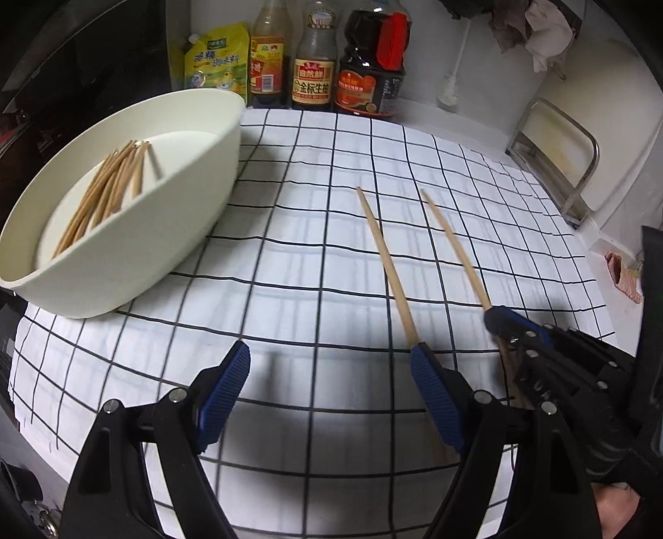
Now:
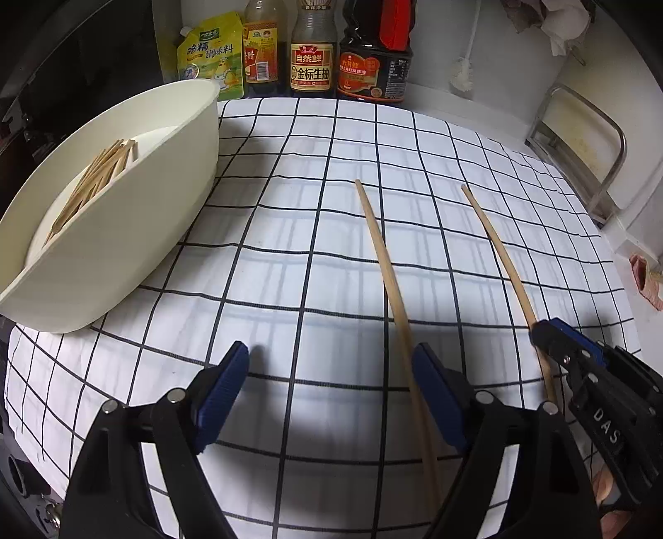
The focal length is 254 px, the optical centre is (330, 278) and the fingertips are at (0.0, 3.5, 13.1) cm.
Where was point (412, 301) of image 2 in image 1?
[407, 283]
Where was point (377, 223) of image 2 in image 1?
[376, 223]
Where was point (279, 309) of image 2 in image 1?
[302, 289]
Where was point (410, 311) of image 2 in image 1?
[406, 290]
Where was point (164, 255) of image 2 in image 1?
[194, 246]
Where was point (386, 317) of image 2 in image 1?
[387, 295]
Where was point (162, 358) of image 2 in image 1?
[198, 333]
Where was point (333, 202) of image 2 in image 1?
[339, 204]
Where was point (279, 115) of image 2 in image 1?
[285, 126]
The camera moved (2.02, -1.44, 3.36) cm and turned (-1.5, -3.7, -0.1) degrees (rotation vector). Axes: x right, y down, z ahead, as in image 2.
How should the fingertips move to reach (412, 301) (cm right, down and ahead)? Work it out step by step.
Match in image 1: (407, 283)
Lens distortion: small
Corrected for the turn = (407, 283) rotated by (1.5, 3.7, 0.1) degrees = (425, 277)
Disparity in y = 277 − 301 = -24 px
Pixels from centre = 277 − 278 = -1 px
Depth = (focal length × move down − pixels from centre × move ahead) ÷ disparity = (254 × (-1.44) − (-1) × 3.36) ÷ (-24) = (-365.76 − (-3.36)) ÷ (-24) = -362.4 ÷ (-24) = 15.1 cm
Right of the camera = (x − centre x) × depth ÷ focal length = (412 − 330) × 15.1 ÷ 254 = 4.9 cm
Down from the camera = (y − centre y) × depth ÷ focal length = (301 − 278) × 15.1 ÷ 254 = 1.4 cm
Offset = (right, down, depth) − fingertips = (4.9, 1.4, 15.1) − (0.0, 3.5, 13.1) = (4.9, -2.1, 2.0) cm
Between the fingers? no
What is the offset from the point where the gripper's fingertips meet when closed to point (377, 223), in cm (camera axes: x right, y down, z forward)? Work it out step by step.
Match in image 1: (376, 223)
Lens distortion: small
Corrected for the turn = (376, 223) rotated by (1.5, 3.7, 0.1) degrees = (394, 215)
Disparity in x = 394 − 377 = 17 px
Pixels from centre = 394 − 330 = 64 px
Depth = (focal length × move right − pixels from centre × move ahead) ÷ disparity = (254 × 2.02 − 64 × 3.36) ÷ 17 = (513.08 − 215.04) ÷ 17 = 298.04 ÷ 17 = 17.5 cm
Right of the camera = (x − centre x) × depth ÷ focal length = (377 − 330) × 17.5 ÷ 254 = 3.2 cm
Down from the camera = (y − centre y) × depth ÷ focal length = (223 − 278) × 17.5 ÷ 254 = -3.8 cm
Offset = (right, down, depth) − fingertips = (3.2, -3.8, 17.5) − (0.0, 3.5, 13.1) = (3.2, -7.3, 4.4) cm
Between the fingers? no
